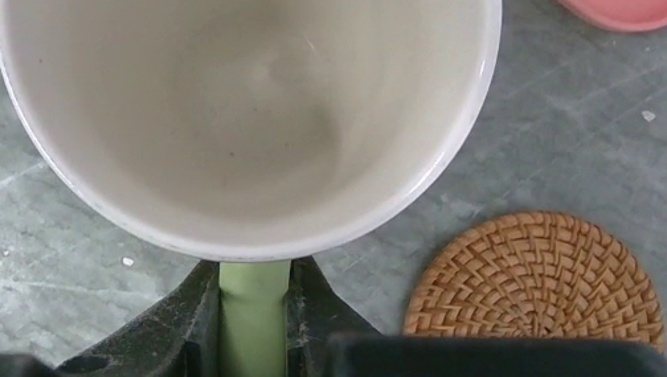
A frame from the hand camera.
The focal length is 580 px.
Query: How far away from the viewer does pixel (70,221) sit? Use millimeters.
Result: 218
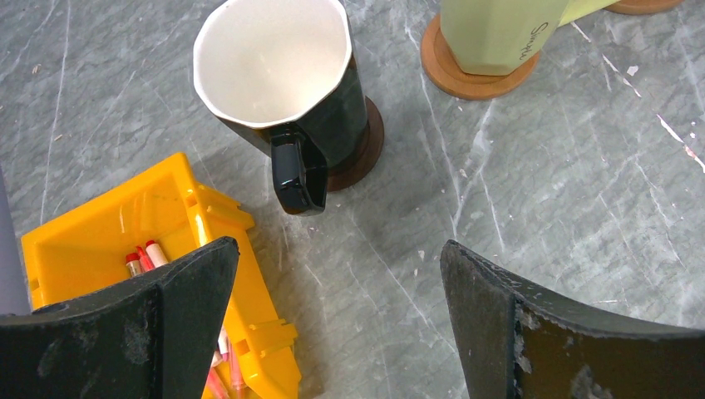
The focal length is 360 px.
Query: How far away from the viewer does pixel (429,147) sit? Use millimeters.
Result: 274
